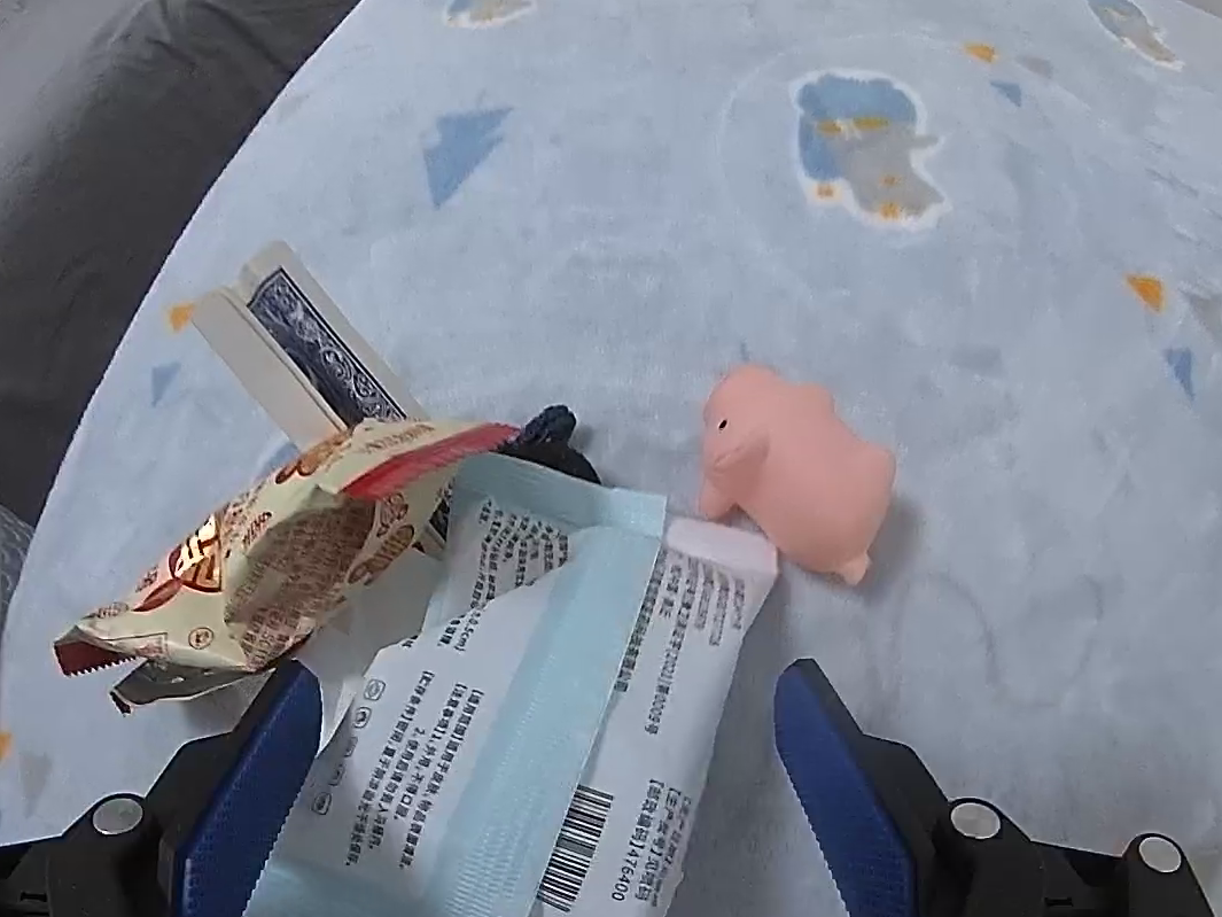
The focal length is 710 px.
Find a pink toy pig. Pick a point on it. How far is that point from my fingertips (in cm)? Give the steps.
Where the fingertips would meet: pixel (553, 700), depth ≈ 12.9 cm
Pink toy pig: pixel (796, 481), depth ≈ 13.6 cm
Forward = object depth - fingertip depth = 13.6 - 12.9 = 0.7 cm
Right of the fingertips ≈ 4.9 cm
Down from the fingertips ≈ -4.1 cm
Total distance = sqrt(forward^2 + right^2 + down^2) = sqrt(0.7^2 + 4.9^2 + (-4.1)^2) = 6.4 cm
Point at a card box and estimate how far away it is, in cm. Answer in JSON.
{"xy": [313, 352], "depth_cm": 13.8}
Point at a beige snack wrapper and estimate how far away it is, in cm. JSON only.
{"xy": [280, 559], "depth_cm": 11.9}
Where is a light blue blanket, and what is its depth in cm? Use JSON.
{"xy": [888, 180], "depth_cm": 19.4}
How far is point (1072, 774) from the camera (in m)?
0.121
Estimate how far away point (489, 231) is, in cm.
21.7
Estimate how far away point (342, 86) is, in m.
0.280
